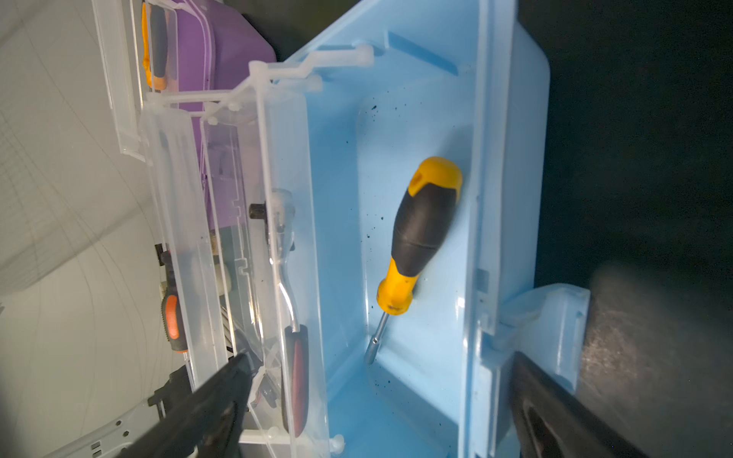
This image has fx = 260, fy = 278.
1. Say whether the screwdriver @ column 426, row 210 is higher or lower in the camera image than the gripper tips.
higher
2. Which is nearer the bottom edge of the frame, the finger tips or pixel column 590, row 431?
pixel column 590, row 431
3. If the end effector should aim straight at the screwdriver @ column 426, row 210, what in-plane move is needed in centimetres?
3.1 centimeters to the right and 3.2 centimeters up
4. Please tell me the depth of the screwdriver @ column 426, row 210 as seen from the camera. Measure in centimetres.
14.2 centimeters
